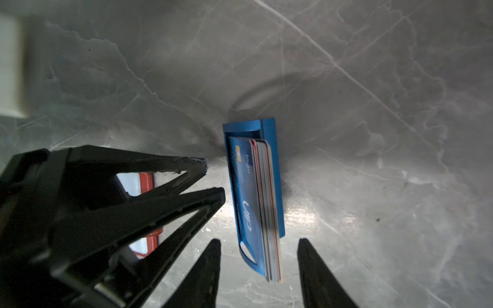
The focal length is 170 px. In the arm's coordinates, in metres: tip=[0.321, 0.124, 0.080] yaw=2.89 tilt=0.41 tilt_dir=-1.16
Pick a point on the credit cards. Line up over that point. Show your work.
Credit cards: pixel (264, 199)
Going straight down, the gripper lands at: (261, 229)
Offset right in the picture ~ 0.001 m
Offset up in the picture ~ 0.020 m
Picture right, in the arm's axes = (cos(yaw), sin(yaw)) = (cos(2.89), sin(2.89)) = (-0.969, 0.249)
Picture up, in the arm's axes = (-sin(yaw), cos(yaw)) = (-0.249, -0.969)
Move = offset right * picture right + offset up * picture up = 0.001 * (-0.969, 0.249) + 0.020 * (-0.249, -0.969) = (-0.006, -0.019) m
New position = tip + move = (0.321, 0.124) + (-0.006, -0.019) = (0.315, 0.105) m
Distance to move = sqrt((-0.006)**2 + (-0.019)**2) = 0.01992 m
Lined up before moving (within 0.02 m)? 0.01992 < 0.02, so yes
